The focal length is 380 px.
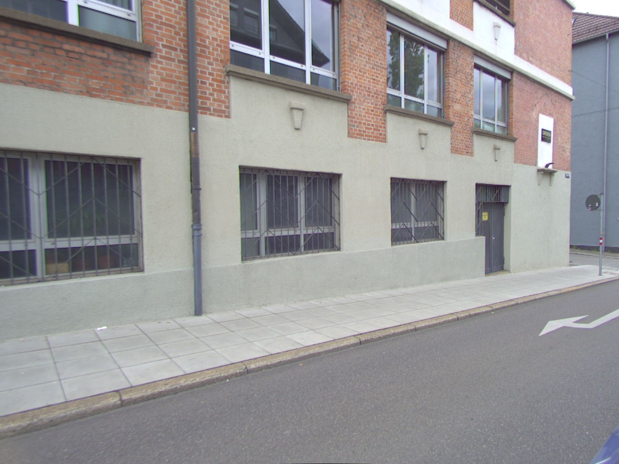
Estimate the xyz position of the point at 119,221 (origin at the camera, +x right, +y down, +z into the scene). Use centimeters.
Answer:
(-269, -14, 560)

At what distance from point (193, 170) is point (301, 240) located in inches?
98.4

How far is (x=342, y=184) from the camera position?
7.99 meters

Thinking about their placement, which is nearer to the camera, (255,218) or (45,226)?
(45,226)

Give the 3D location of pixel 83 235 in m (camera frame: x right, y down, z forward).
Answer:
(-3.07, 0.05, 5.41)

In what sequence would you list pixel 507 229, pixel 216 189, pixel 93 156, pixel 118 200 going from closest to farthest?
pixel 93 156
pixel 118 200
pixel 216 189
pixel 507 229

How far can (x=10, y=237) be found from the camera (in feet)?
16.1

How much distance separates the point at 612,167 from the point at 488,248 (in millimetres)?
18252

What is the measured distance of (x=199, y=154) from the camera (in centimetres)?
594

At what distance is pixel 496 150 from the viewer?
11.8 m

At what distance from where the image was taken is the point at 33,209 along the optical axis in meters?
5.10

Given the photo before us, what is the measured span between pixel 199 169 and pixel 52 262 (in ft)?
7.38

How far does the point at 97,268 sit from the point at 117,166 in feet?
4.56

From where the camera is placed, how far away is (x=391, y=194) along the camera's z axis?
8865mm

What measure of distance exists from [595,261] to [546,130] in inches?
358

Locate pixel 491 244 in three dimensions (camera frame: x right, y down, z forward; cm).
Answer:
(599, 40, 1233)

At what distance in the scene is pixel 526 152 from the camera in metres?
13.3

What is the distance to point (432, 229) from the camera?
10.1 metres

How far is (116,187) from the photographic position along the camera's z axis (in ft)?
18.3

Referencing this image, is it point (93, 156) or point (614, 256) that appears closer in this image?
point (93, 156)

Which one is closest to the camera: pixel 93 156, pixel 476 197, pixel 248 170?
pixel 93 156

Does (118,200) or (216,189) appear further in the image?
(216,189)

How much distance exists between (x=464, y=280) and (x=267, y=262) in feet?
21.0
